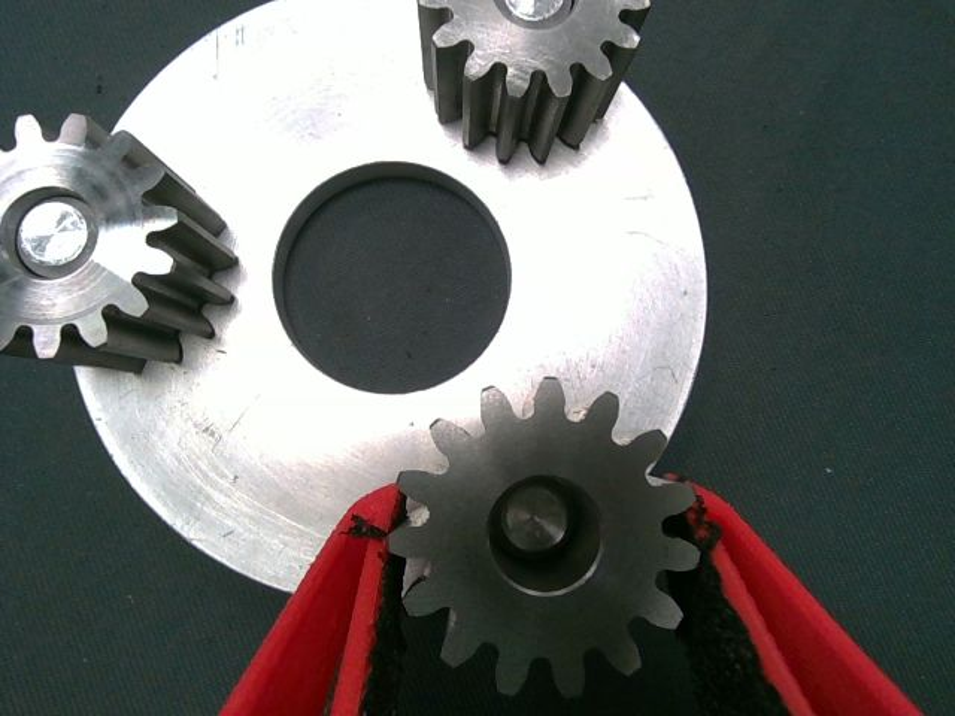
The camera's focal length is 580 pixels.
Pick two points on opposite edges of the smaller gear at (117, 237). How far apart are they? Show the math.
True size ≈ 4.3 cm
Edges: (117, 133), (117, 367)
Size in the image = 367 - 133 = 234 px
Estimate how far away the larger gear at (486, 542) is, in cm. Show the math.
True size ≈ 3.6 cm
Edges: (391, 550), (661, 530)
Size in the image = sqrt((661 - 391)^2 + (550 - 530)^2) = 271 px
Depth = focal length * true size / size in the image = 580 * 3.6 / 271 = 7.7 cm
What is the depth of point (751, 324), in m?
0.136
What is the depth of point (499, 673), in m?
0.072
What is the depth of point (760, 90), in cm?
14.3
